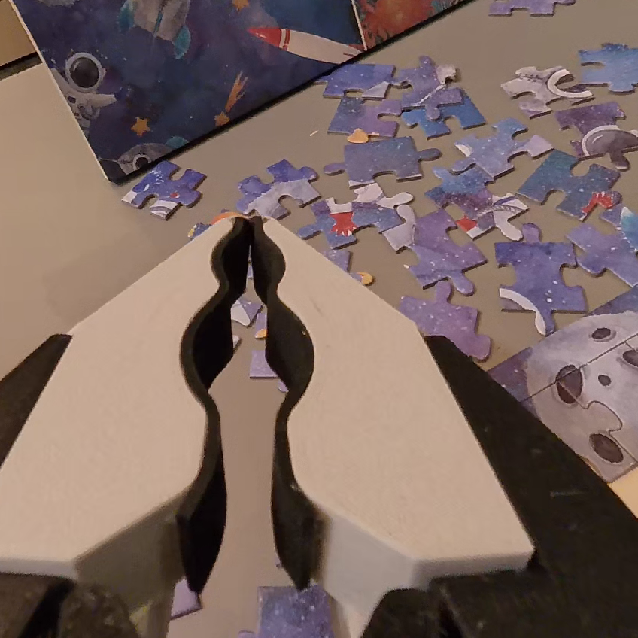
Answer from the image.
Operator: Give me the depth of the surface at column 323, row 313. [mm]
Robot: 102 millimetres
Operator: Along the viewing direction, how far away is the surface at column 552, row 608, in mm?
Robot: 65 millimetres
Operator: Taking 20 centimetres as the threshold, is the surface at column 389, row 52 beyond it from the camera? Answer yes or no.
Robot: Yes
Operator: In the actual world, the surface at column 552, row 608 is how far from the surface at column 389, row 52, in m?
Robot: 0.304 metres
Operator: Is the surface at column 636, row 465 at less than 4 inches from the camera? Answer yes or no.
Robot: No
